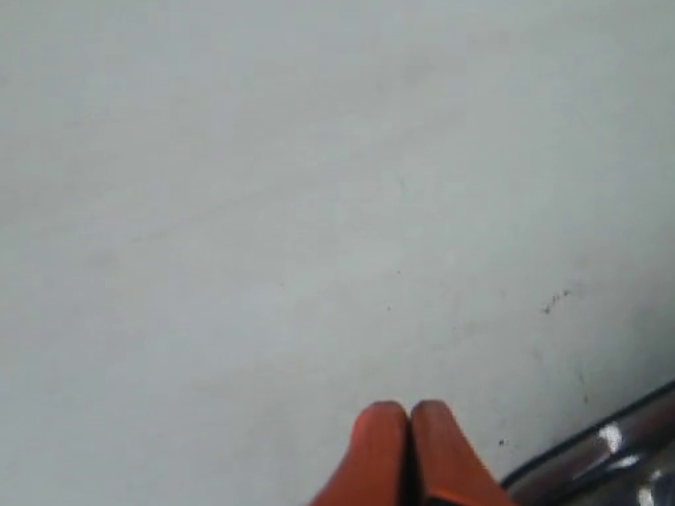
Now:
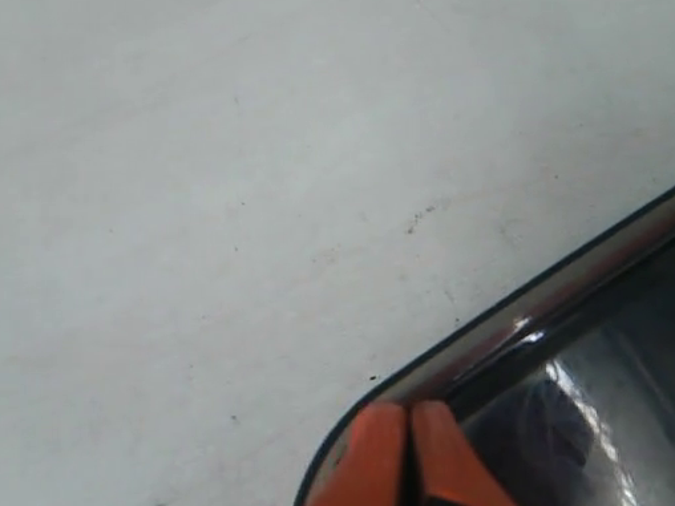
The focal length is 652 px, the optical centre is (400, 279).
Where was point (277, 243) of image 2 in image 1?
[424, 309]
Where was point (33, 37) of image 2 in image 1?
[239, 112]
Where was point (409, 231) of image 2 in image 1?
[546, 311]
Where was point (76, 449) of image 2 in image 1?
[234, 473]
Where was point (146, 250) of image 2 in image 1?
[312, 302]
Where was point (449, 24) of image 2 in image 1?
[599, 125]
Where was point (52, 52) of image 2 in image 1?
[253, 126]
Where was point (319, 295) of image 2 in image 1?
[458, 361]
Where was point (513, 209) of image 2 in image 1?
[648, 301]
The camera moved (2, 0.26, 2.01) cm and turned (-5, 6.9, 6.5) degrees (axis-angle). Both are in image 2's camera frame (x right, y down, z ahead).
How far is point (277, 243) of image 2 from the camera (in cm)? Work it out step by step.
Match in image 1: (424, 309)
Lens distortion: small
Without the rotation = (424, 309) rotated by (5, -6.9, -6.5) degrees = (345, 254)
Disparity in x = 345 − 277 = 68 px
Pixels from centre = 345 − 400 = -55 px
Depth = (focal length × move right − pixels from centre × move ahead) / disparity = (652 × 2 − (-55) × 2.01) / 68 = (1304 − (-110.55)) / 68 = 1414.55 / 68 = 20.8 cm
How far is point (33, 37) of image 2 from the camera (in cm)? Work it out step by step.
Match in image 1: (239, 112)
Lens distortion: small
Without the rotation = (239, 112) rotated by (5, -6.9, -6.5) degrees = (125, 67)
Disparity in x = 125 − 33 = 92 px
Pixels from centre = 125 − 400 = -275 px
Depth = (focal length × move right − pixels from centre × move ahead) / disparity = (652 × 2 − (-275) × 2.01) / 92 = (1304 − (-552.75)) / 92 = 1856.75 / 92 = 20.2 cm
